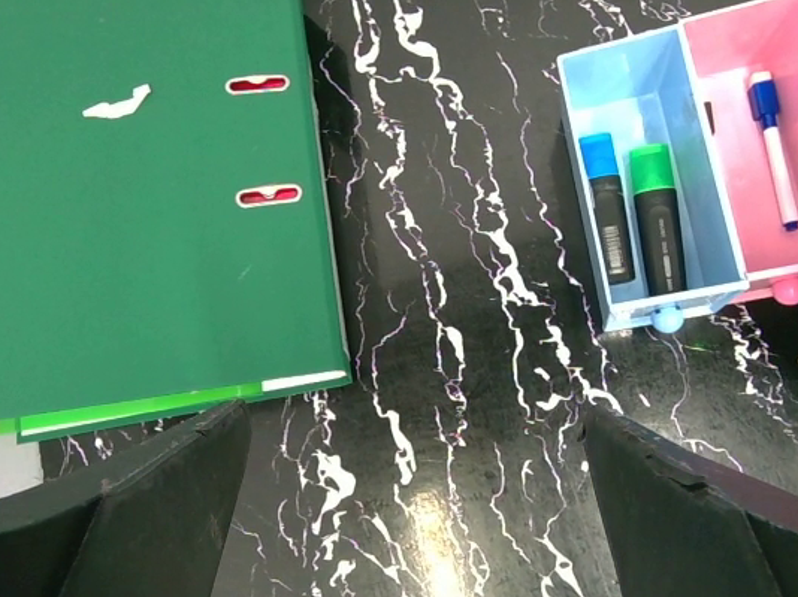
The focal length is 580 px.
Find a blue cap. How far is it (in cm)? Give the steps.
Pixel: (597, 147)
Opposite edges: (594, 134), (603, 175)
Size in pixels = √((603 − 594)² + (175 − 134)²) = 42 px
Real size ≈ 2.9 cm
Depth = focal length × real size / size in pixels = 580 × 2.9 / 42 = 40.0 cm
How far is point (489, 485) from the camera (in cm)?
39.9
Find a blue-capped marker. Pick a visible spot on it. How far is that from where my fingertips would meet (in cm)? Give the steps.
Where the fingertips would meet: at (417, 415), depth ≈ 14.9 cm
Blue-capped marker: at (762, 94), depth ≈ 38.8 cm
Forward = object depth − fingertip depth = 38.8 − 14.9 = 23.9 cm
Right of the fingertips ≈ 22.9 cm
Down from the fingertips ≈ -18.5 cm
Distance = √(forward² + right² + down²) = √(23.9² + 22.9² + (-18.5)²) = 37.9 cm
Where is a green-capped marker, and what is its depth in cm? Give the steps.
Pixel: (650, 161)
Opposite edges: (639, 222), (677, 216)
Size in pixels = √((677 − 639)² + (222 − 216)²) = 38 px
Real size ≈ 2.4 cm
Depth = focal length × real size / size in pixels = 580 × 2.4 / 38 = 36.6 cm
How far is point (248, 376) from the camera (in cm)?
34.6
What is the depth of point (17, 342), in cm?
34.5
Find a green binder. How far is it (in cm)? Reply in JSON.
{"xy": [115, 273], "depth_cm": 35.5}
